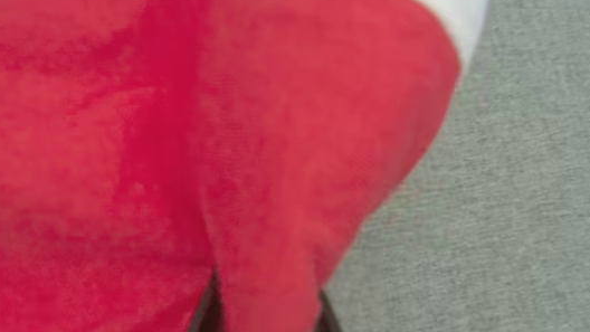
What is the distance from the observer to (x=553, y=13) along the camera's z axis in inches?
8.39

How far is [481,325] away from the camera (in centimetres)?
15.8

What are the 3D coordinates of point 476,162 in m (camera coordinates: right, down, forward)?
(0.056, -0.001, 0.178)

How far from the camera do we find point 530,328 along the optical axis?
0.161m

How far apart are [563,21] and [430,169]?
8.5 cm

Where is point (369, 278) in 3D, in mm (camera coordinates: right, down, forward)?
(21, 32, 155)

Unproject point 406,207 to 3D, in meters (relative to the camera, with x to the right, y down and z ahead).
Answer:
(0.032, 0.013, 0.166)

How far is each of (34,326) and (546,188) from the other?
0.505ft

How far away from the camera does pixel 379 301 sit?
0.503ft

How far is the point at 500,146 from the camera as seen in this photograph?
183 mm

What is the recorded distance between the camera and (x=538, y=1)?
21.3cm

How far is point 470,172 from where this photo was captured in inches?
6.93

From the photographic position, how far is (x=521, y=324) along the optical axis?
0.161 meters

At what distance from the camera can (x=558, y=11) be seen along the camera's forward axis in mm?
214
